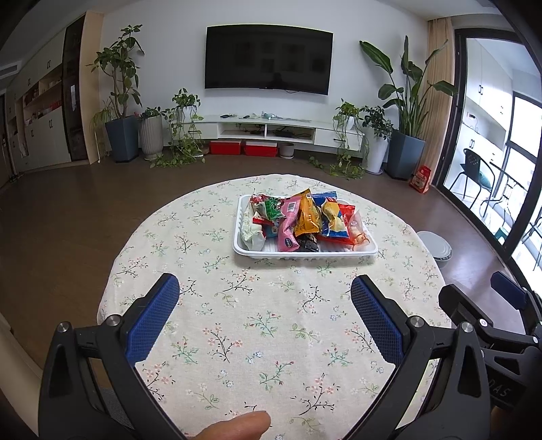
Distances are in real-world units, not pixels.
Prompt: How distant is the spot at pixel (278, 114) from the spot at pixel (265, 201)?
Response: 2.07 m.

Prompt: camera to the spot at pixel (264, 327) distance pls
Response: 0.26 m.

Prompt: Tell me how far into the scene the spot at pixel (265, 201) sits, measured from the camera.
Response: 0.40 m.

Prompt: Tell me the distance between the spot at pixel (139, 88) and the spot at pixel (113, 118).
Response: 0.49 m.

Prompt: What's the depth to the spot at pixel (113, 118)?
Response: 1.83 m.

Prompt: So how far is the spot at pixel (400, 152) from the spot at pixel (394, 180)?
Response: 0.34 m.

